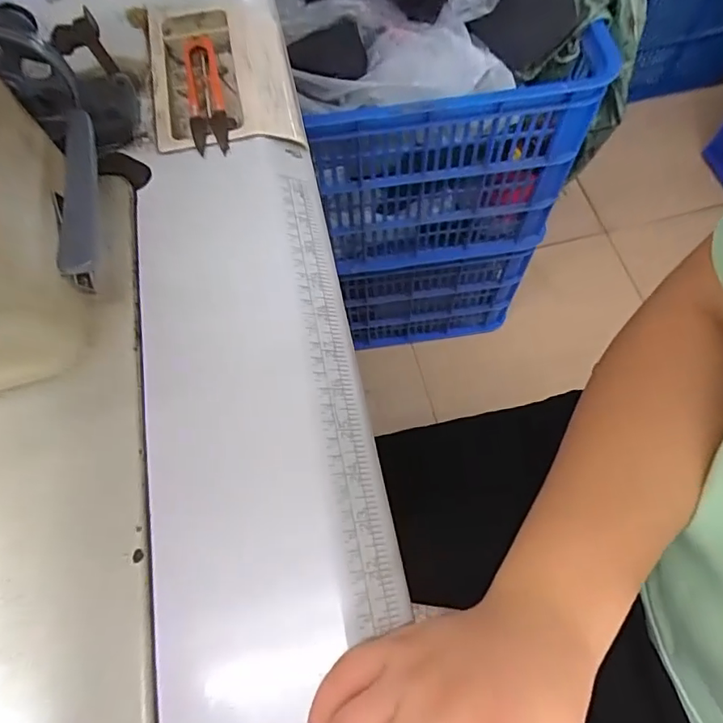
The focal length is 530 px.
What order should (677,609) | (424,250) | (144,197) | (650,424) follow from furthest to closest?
(424,250) → (144,197) → (677,609) → (650,424)

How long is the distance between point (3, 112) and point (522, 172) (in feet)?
1.901

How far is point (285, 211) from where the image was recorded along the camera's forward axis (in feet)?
1.186

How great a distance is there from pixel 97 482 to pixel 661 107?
4.824 ft

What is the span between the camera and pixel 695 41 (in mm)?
1154

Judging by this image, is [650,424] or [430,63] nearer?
[650,424]

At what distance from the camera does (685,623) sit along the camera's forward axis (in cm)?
31.0

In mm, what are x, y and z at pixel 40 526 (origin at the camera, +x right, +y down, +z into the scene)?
(-169, 87, 281)

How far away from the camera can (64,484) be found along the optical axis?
290 mm

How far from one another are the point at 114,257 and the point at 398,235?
492 millimetres

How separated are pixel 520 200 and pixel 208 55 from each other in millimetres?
474

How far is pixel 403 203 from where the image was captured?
72.2 cm

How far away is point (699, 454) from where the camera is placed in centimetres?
26.4

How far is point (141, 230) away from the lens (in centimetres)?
35.4

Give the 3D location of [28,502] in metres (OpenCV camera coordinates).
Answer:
(-0.179, 0.076, 0.287)

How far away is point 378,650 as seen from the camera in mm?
245

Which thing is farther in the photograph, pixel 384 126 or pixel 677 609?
pixel 384 126

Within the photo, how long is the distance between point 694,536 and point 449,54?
508mm

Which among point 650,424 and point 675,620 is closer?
point 650,424

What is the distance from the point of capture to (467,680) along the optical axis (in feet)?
0.716

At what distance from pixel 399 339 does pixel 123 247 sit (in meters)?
0.756

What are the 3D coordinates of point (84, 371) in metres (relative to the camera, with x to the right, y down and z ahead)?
(-0.163, 0.006, 0.315)

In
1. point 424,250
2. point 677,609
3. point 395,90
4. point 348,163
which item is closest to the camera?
point 677,609
